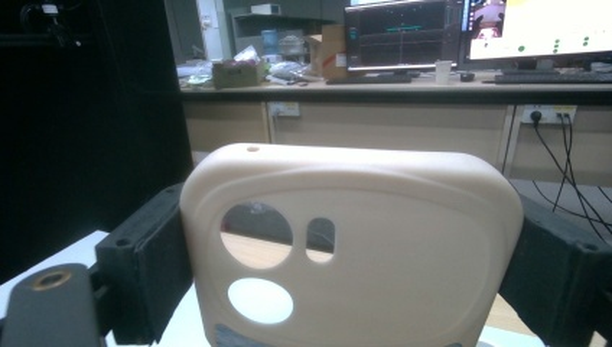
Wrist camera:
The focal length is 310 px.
distant one of the spot at x=173, y=75, the case at x=354, y=245	the spot at x=173, y=75
distant one of the spot at x=48, y=180, the spot at x=308, y=321	the spot at x=48, y=180
distant one of the spot at x=464, y=166, the spot at x=101, y=193	the spot at x=101, y=193
distant one of the spot at x=305, y=175, the spot at x=516, y=116	the spot at x=516, y=116
d(the spot at x=305, y=175, the case at x=354, y=245)	2.0 cm
true distance the spot at x=101, y=193 to the spot at x=464, y=166	158.8 cm
